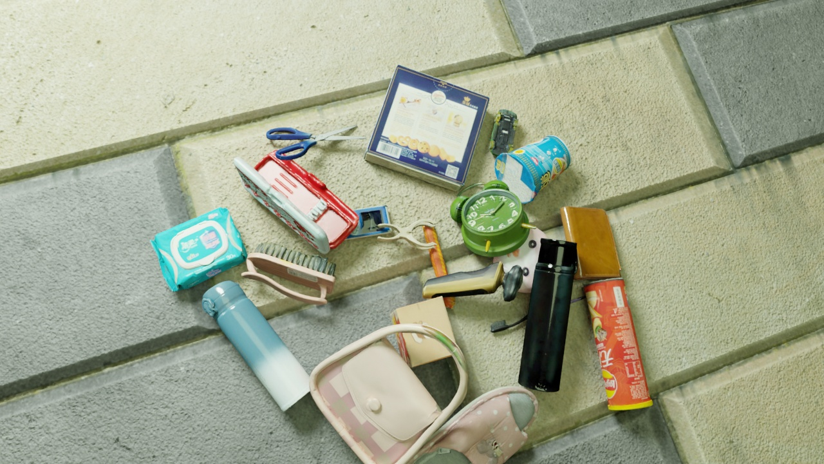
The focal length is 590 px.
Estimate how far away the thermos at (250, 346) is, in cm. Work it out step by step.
Edge pixels: (212, 286), (300, 399)
Physical span across the line of sight ≈ 22.1 cm
Span in pixels = sqrt((300 - 212)^2 + (399 - 286)^2) = 143 px
Distance from the camera = focal length * physical span / span in pixels = 590 * 22.1 / 143 = 91.2 cm
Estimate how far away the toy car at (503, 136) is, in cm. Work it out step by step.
Edge pixels: (504, 109), (497, 156)
Physical span across the line of sight ≈ 8.8 cm
Span in pixels = sqrt((504 - 497)^2 + (156 - 109)^2) = 48 px
Distance from the camera = focal length * physical span / span in pixels = 590 * 8.8 / 48 = 108.2 cm
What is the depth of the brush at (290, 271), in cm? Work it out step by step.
Edge pixels: (246, 260), (333, 285)
Physical span across the line of sight ≈ 14.6 cm
Span in pixels = sqrt((333 - 246)^2 + (285 - 260)^2) = 91 px
Distance from the camera = focal length * physical span / span in pixels = 590 * 14.6 / 91 = 94.7 cm
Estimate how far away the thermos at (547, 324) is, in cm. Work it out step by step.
Edge pixels: (559, 240), (537, 390)
Physical span across the line of sight ≈ 24.9 cm
Span in pixels = sqrt((559 - 537)^2 + (390 - 240)^2) = 152 px
Distance from the camera = focal length * physical span / span in pixels = 590 * 24.9 / 152 = 96.7 cm
